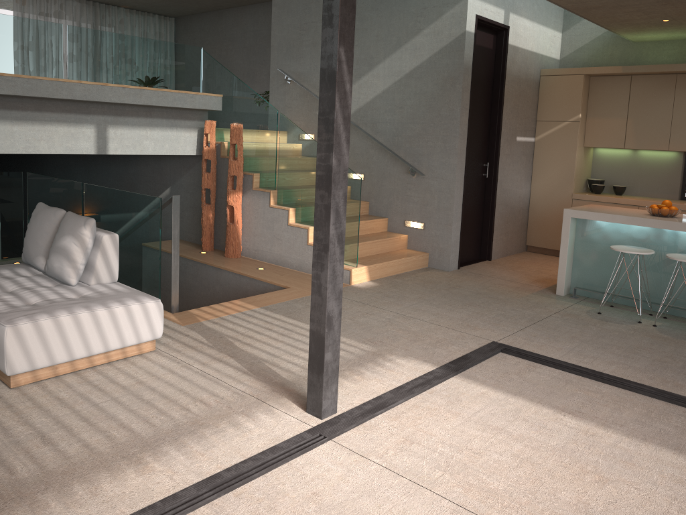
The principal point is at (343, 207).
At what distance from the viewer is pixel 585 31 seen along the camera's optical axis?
8364mm

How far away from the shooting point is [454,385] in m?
3.81

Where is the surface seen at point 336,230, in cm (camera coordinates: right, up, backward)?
(-3, -12, -313)

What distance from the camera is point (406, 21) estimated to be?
7.18m

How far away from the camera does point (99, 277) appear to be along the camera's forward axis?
4303mm

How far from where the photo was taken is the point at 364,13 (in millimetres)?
7606

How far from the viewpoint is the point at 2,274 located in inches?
173

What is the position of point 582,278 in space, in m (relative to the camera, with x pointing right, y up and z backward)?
(2.48, -0.73, -6.12)

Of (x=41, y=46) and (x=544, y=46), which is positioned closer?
(x=41, y=46)

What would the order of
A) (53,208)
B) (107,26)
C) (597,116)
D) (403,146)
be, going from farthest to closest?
(107,26), (597,116), (403,146), (53,208)

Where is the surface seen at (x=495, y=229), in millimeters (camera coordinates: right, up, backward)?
(1995, -287, -7750)

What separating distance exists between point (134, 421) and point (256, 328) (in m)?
1.61

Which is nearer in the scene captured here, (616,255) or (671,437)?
(671,437)

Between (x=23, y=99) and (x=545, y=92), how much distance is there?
6430 millimetres

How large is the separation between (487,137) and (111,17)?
1020cm

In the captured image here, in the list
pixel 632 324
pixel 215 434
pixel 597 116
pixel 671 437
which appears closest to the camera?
pixel 215 434

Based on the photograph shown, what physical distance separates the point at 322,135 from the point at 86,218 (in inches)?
86.3

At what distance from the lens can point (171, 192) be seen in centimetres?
830

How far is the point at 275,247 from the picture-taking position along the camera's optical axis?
22.6 ft

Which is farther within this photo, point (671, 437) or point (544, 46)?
point (544, 46)

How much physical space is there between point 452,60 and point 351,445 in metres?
4.92

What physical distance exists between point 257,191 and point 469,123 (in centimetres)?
262

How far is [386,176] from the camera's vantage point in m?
7.54
